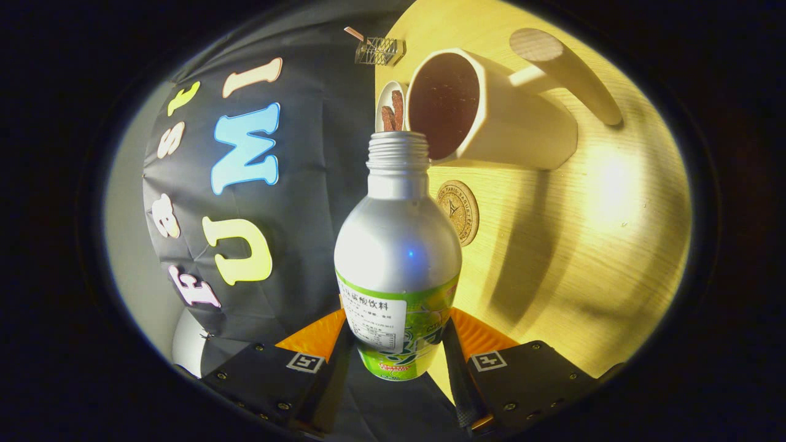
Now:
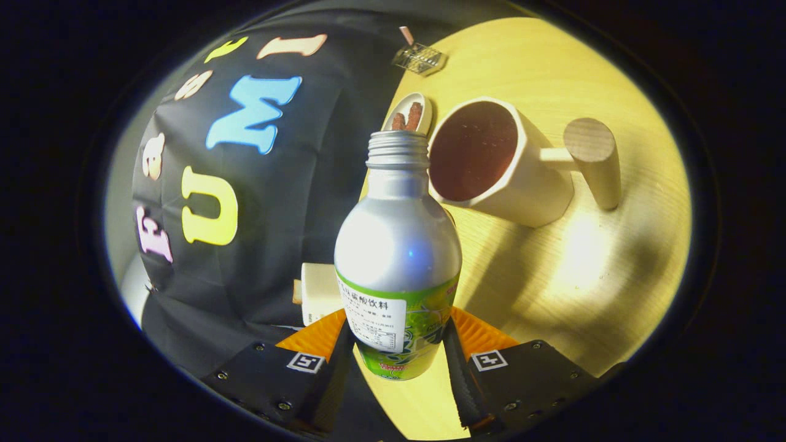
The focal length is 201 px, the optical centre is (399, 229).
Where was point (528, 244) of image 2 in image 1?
[551, 189]
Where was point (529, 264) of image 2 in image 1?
[558, 210]
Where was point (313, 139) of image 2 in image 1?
[314, 156]
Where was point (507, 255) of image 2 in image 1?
[535, 209]
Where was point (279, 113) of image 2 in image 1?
[271, 142]
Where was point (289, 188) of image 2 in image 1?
[309, 207]
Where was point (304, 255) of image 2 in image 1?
hidden
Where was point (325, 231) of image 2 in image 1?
hidden
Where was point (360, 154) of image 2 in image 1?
[364, 157]
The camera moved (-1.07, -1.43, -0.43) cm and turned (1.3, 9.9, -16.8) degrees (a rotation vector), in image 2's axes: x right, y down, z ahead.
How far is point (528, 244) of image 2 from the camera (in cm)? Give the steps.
In image 1: (551, 189)
Lens distortion: too large to triangulate
Depth ≈ 16.3 cm
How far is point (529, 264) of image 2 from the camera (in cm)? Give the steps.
In image 1: (558, 210)
Lens distortion: too large to triangulate
Depth ≈ 16.1 cm
